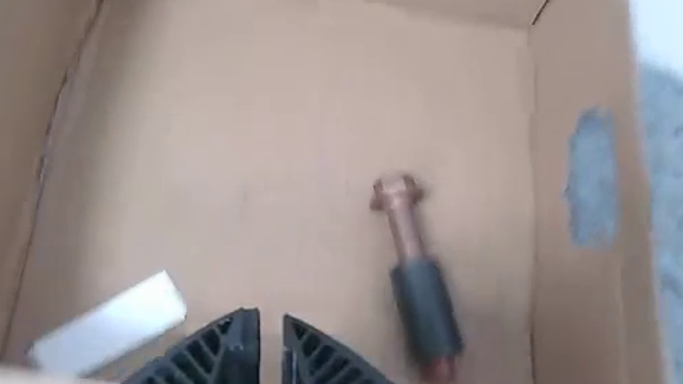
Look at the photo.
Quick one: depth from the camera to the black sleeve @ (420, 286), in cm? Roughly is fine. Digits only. 21
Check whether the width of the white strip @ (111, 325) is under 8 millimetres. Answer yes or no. No
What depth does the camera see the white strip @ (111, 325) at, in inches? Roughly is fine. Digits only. 8
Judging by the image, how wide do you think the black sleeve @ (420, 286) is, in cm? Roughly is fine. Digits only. 2
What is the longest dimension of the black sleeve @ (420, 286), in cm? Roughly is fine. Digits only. 4
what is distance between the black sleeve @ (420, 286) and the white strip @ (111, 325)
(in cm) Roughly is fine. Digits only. 11
